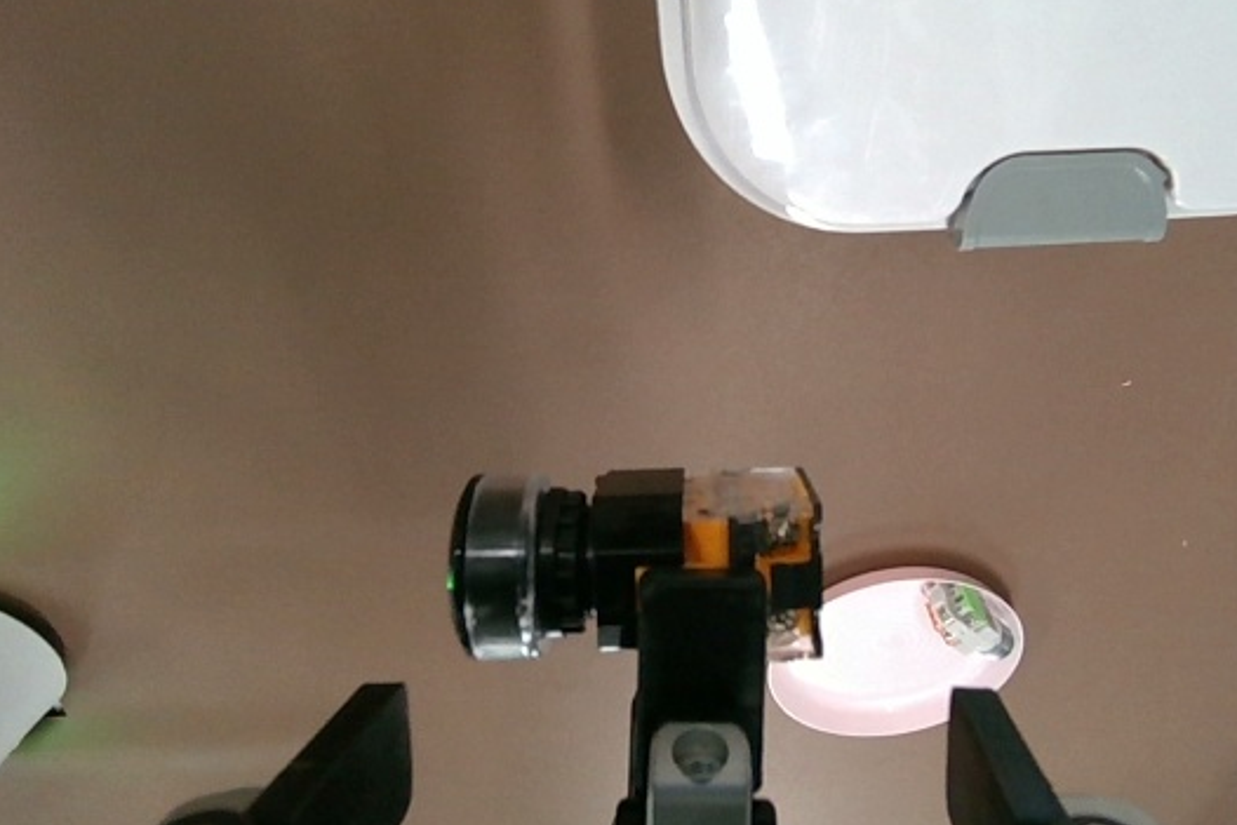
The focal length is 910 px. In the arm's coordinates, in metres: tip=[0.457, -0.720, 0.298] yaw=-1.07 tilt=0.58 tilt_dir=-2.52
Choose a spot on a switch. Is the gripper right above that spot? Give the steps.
Switch: pixel (734, 537)
Where the gripper would land: (651, 122)
Gap right in the picture ≈ 0.015 m
Gap up in the picture ≈ -0.012 m
Picture right, in the arm's axes = (cos(yaw), sin(yaw)) = (cos(-1.07), sin(-1.07)) = (0.480, -0.877)
Picture up, in the arm's axes = (-sin(yaw), cos(yaw)) = (0.877, 0.480)
Move = gap right * picture right + gap up * picture up = 0.015 * (0.480, -0.877) + (-0.012) * (0.877, 0.480) = (-0.003, -0.019) m
Goal = tip + move = (0.457, -0.720) + (-0.003, -0.019) = (0.454, -0.739) m
Length of the move = sqrt((-0.003)^2 + (-0.019)^2) = 0.019 m
Lined up (within 0.02 m)? 0.019 < 0.02, so yes
